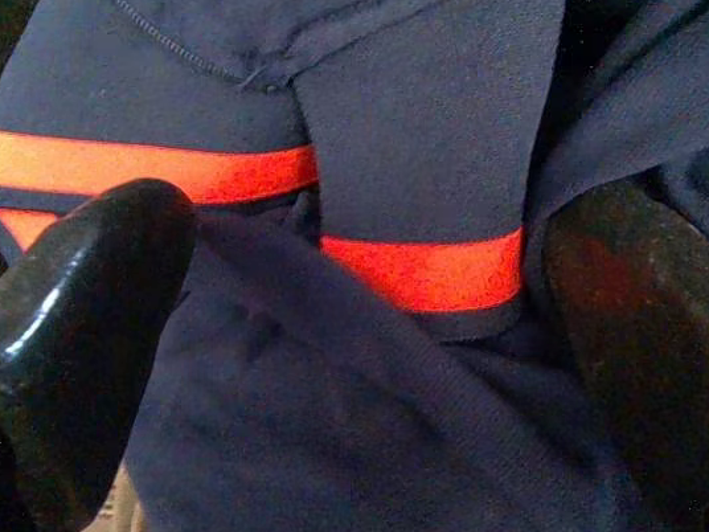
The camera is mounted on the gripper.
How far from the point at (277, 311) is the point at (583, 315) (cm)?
around 5.2 centimeters

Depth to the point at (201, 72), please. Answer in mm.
around 109 millimeters

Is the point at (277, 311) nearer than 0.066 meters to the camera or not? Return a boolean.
false

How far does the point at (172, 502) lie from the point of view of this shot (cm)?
around 10.5 centimeters

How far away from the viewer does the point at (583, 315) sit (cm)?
around 8.1 centimeters

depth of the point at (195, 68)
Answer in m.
around 0.109 meters

